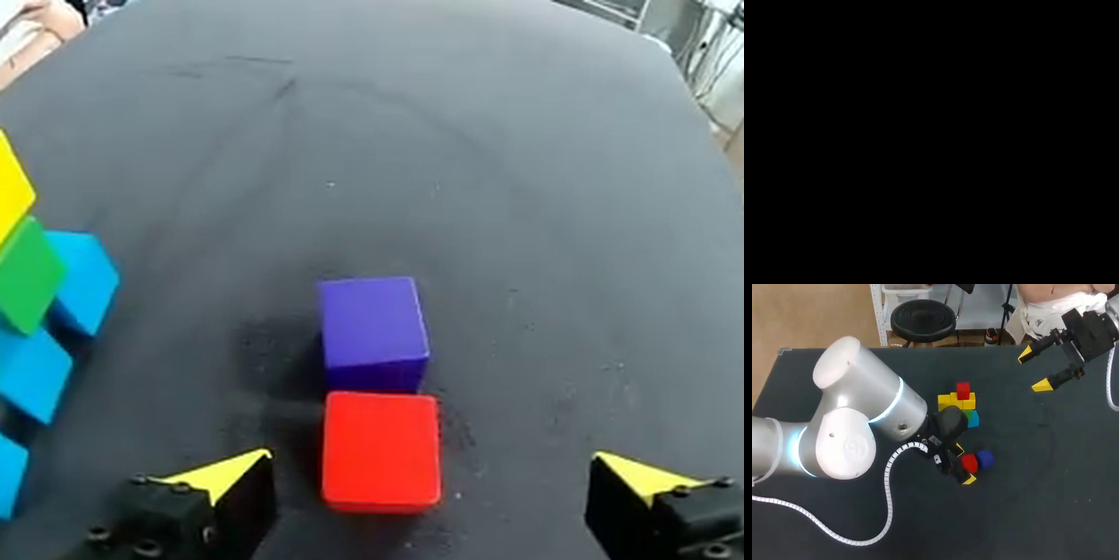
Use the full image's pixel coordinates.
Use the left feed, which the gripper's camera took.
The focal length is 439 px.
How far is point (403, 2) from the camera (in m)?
0.382
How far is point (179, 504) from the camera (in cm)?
6.5
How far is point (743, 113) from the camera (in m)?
1.649
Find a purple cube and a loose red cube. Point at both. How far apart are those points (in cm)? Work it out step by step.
Purple cube: at (373, 331), depth ≈ 12.9 cm
Loose red cube: at (383, 448), depth ≈ 11.1 cm
Gap across the image ≈ 3.0 cm
Depth gap = 12.9 - 11.1 = 1.8 cm
Straight-line distance = √(gap across the image² + depth gap²) = √(3.0² + 1.8²) = 3.5 cm
